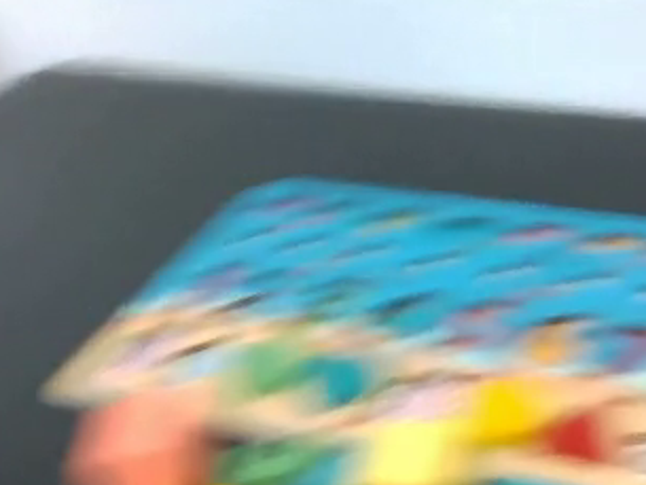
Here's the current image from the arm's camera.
<question>What is the distance between the camera and the surface at 475,390?
[A] 0.505 m
[B] 0.271 m</question>
<answer>A</answer>
<question>the depth at the surface at 60,26?
[A] 1.490 m
[B] 0.552 m
[C] 2.449 m
[D] 0.907 m</question>
<answer>D</answer>
<question>Which object, the surface at 301,26 or the surface at 96,270, has more distance to the camera?
[A] the surface at 301,26
[B] the surface at 96,270</question>
<answer>A</answer>
